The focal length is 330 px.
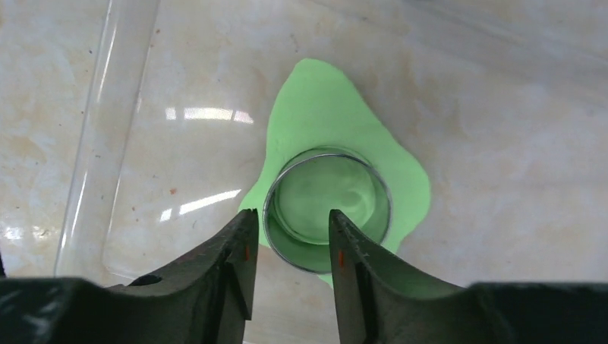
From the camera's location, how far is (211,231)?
0.220 m

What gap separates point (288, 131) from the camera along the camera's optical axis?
20.8cm

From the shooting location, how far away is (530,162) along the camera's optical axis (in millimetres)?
223

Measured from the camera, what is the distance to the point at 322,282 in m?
0.232

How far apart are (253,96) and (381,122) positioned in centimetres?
8.3

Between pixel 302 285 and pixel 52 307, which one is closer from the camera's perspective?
pixel 52 307

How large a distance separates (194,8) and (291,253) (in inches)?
6.27

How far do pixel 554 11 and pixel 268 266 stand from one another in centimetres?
24.6

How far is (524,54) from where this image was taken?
20.8 centimetres

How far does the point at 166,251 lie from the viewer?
0.221 m

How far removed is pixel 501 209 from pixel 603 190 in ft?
0.243

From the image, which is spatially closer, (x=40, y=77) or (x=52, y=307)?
(x=52, y=307)

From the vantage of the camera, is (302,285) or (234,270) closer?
(234,270)

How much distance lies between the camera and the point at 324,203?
216mm

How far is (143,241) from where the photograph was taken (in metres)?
0.219

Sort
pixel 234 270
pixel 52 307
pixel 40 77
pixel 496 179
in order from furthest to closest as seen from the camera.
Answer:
pixel 496 179 → pixel 40 77 → pixel 234 270 → pixel 52 307

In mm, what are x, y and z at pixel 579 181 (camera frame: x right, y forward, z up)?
(192, 228, -6)

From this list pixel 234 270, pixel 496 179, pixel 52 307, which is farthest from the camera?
pixel 496 179

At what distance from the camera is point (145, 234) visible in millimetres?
218

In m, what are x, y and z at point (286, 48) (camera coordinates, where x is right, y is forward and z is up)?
(-0.011, 0.200, 0.075)

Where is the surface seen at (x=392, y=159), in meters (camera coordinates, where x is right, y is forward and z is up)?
(0.057, 0.213, 0.008)

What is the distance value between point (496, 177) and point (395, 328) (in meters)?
0.206

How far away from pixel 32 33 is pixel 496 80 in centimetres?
28.6
